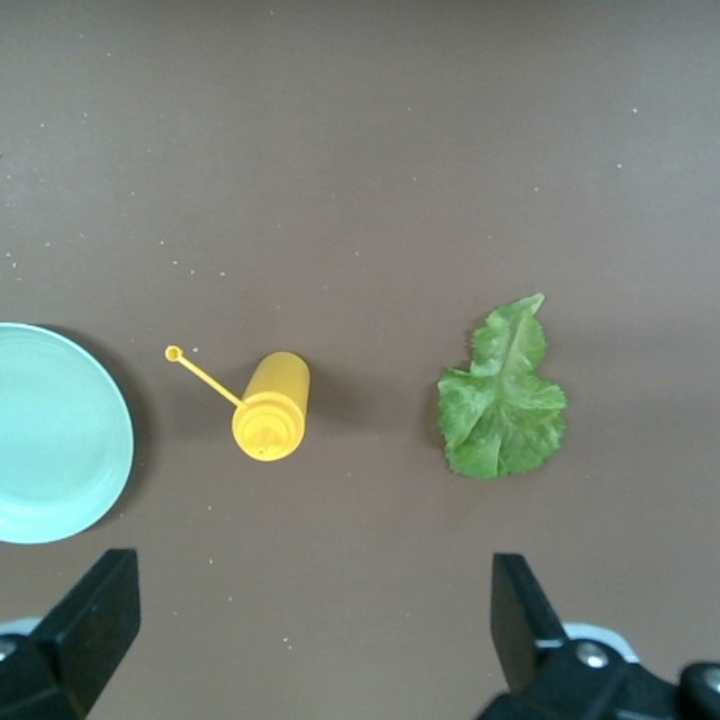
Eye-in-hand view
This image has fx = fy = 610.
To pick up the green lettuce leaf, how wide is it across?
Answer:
about 0.096 metres
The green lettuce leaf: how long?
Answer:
about 0.138 metres
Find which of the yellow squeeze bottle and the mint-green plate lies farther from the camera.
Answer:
the mint-green plate
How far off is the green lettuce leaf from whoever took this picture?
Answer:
about 0.533 metres
